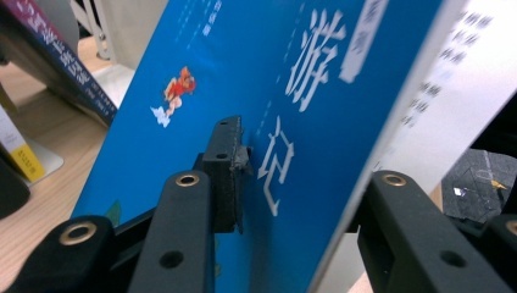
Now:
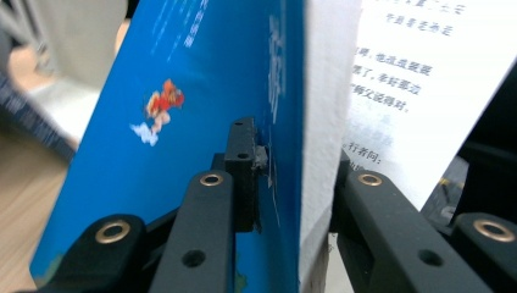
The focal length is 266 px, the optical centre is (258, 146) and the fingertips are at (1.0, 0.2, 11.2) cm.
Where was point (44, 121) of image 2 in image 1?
[104, 93]
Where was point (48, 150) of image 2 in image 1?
[105, 119]
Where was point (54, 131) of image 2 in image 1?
[111, 102]
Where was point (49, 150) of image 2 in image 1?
[106, 119]
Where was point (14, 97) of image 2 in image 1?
[82, 70]
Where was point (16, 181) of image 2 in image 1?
[80, 146]
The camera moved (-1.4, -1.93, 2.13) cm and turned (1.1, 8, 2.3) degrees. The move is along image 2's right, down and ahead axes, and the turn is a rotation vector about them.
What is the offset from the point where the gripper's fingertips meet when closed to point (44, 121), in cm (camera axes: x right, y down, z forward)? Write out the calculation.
Match in image 1: (104, 93)
Lens distortion: small
Corrected for the turn = (104, 93) rotated by (-1.1, -8, -2.3) degrees = (48, 101)
Shift in y = 101 - 121 = -20 px
Pixels from centre = 101 - 146 = -45 px
Depth = (focal length × move down - pixels from centre × move ahead) / shift = (266 × (-1.93) - (-45) × 2.13) / (-20) = (-513.38 - (-95.85)) / (-20) = -417.53 / (-20) = 20.9 cm
Right of the camera ≈ -17.1 cm
Down from the camera ≈ -2.0 cm
From the fingertips = (right, down, depth) - fingertips = (-17.1, -2.0, 20.9) - (1.0, 0.2, 11.2) = (-18.1, -2.2, 9.7) cm
Between the fingers? no
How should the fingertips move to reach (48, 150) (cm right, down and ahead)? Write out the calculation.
Match in image 1: (105, 119)
Lens distortion: small
Corrected for the turn = (105, 119) rotated by (-1.1, -8, -2.3) degrees = (50, 129)
Shift in y = 129 - 150 = -21 px
Pixels from centre = 129 - 146 = -17 px
Depth = (focal length × move down - pixels from centre × move ahead) / shift = (266 × (-1.93) - (-17) × 2.13) / (-21) = (-513.38 - (-36.21)) / (-21) = -477.17 / (-21) = 22.7 cm
Right of the camera ≈ -18.2 cm
Down from the camera ≈ 0.4 cm
From the fingertips = (right, down, depth) - fingertips = (-18.2, 0.4, 22.7) - (1.0, 0.2, 11.2) = (-19.2, 0.2, 11.5) cm
Between the fingers? no
